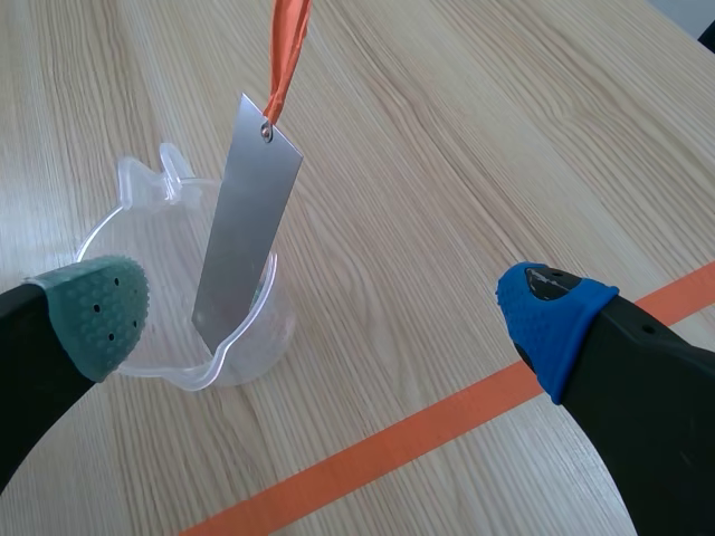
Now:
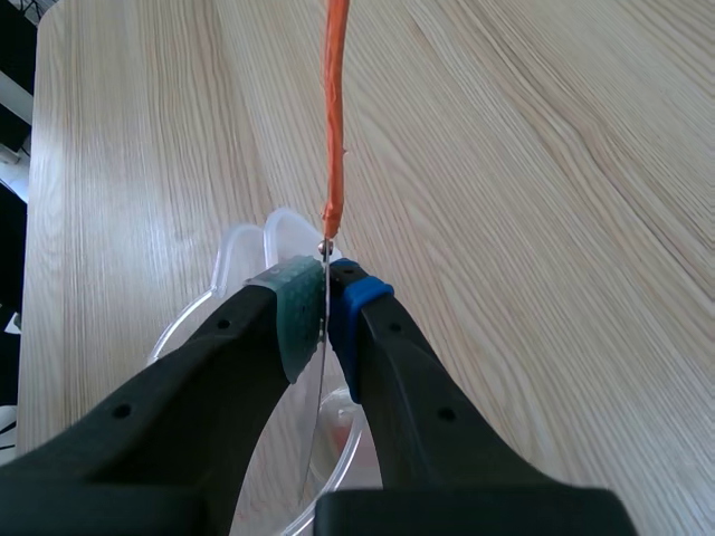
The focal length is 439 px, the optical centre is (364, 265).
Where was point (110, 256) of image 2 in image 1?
[3, 200]
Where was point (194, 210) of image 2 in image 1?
[93, 160]
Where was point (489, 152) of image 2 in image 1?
[346, 115]
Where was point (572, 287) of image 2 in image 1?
[400, 208]
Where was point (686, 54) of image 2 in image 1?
[483, 53]
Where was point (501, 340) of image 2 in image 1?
[348, 246]
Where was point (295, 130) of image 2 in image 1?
[188, 95]
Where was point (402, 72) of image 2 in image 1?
hidden
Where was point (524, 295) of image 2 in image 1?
[366, 215]
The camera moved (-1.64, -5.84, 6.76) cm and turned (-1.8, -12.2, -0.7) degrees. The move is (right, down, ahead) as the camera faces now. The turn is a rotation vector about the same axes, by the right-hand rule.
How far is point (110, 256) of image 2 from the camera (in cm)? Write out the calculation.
In image 1: (3, 200)
Lens distortion: small
Without the rotation = (3, 200) rotated by (1.8, 12.2, 0.7) degrees = (138, 192)
Disparity in y = 192 − 256 = -64 px
Pixels from centre = 192 − 265 = -73 px
Depth = (focal length × move down − pixels from centre × move ahead) ÷ disparity = (439 × (-5.84) − (-73) × 6.76) ÷ (-64) = (-2563.76 − (-493.48)) ÷ (-64) = -2070.28 ÷ (-64) = 32.3 cm
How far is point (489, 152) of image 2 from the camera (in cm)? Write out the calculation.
In image 1: (346, 115)
Lens distortion: small
Without the rotation = (346, 115) rotated by (1.8, 12.2, 0.7) degrees = (443, 97)
Disparity in y = 97 − 152 = -55 px
Pixels from centre = 97 − 265 = -168 px
Depth = (focal length × move down − pixels from centre × move ahead) ÷ disparity = (439 × (-5.84) − (-168) × 6.76) ÷ (-55) = (-2563.76 − (-1135.68)) ÷ (-55) = -1428.08 ÷ (-55) = 26.0 cm
